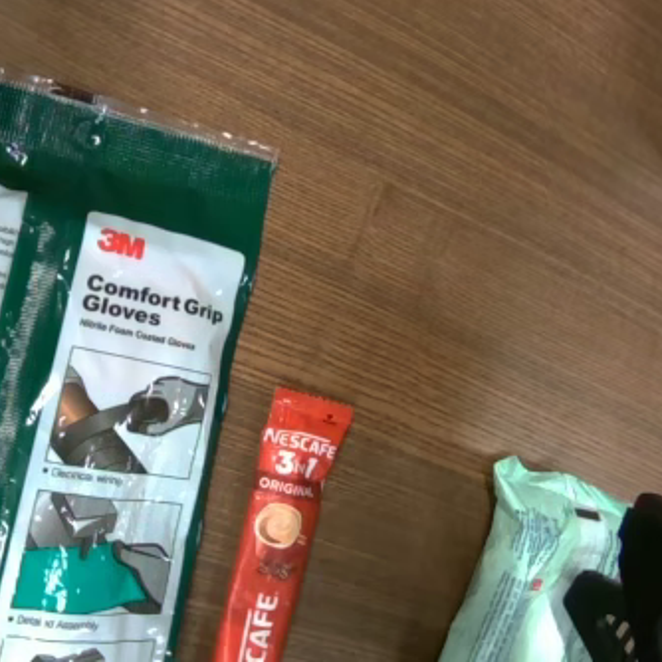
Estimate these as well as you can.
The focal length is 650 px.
1. Judged from the camera's view, is the sentence 'the green packet at column 38, row 268 is not on the gripper's right' true or false?
true
2. Suppose the green packet at column 38, row 268 gets nudged to the right in the picture; would it end up more centred?
yes
